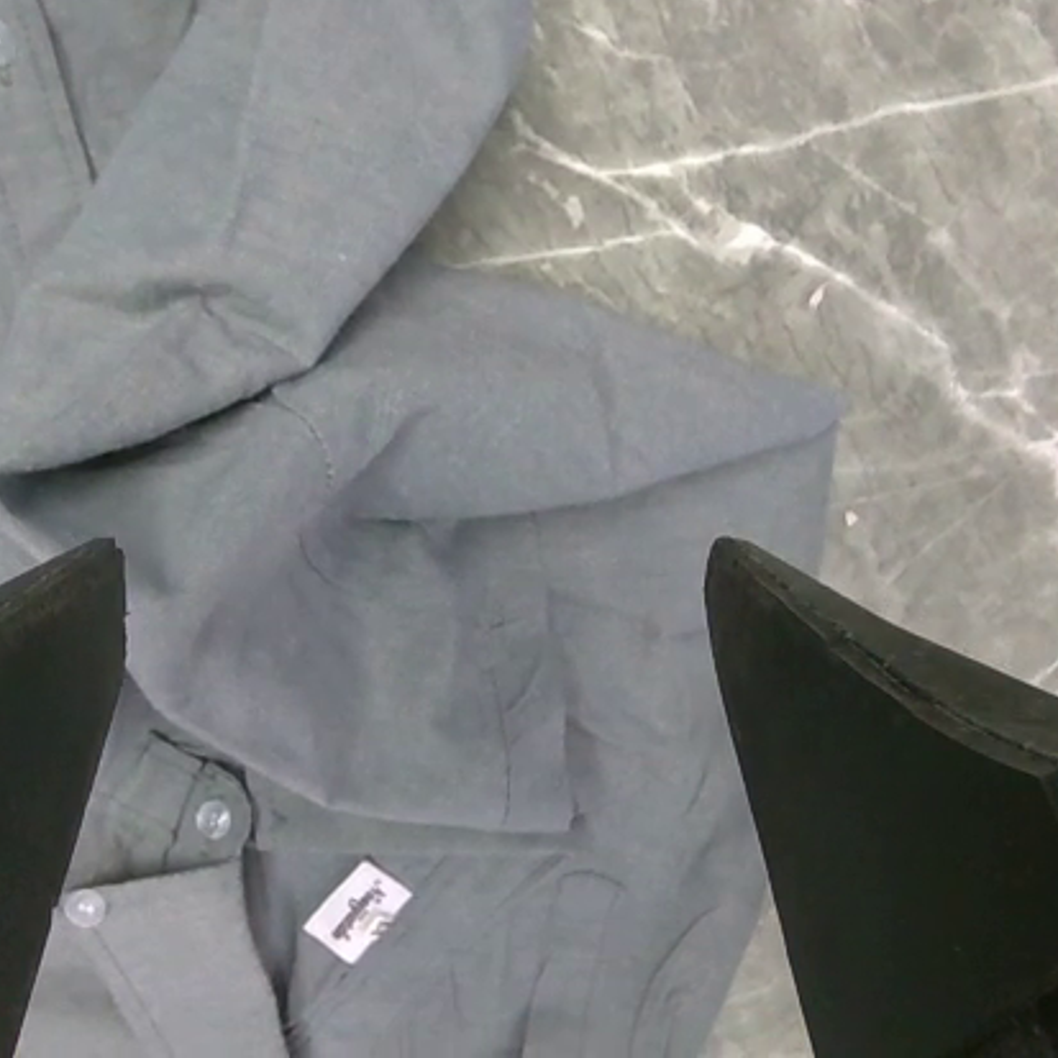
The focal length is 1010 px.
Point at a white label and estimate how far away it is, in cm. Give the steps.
Position in the image: (354, 918)
Endpoints: (326, 947), (391, 878)
Size in the image = √((391 - 326)² + (947 - 878)²) = 95 px
True size ≈ 3.3 cm
Depth = focal length · true size / size in the image = 1010 · 3.3 / 95 = 35.1 cm
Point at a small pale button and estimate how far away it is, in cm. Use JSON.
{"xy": [85, 905], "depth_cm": 29.8}
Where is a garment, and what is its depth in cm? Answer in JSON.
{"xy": [34, 147], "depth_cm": 27.1}
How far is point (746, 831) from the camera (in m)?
0.359
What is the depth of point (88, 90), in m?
0.270
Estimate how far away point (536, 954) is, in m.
0.357
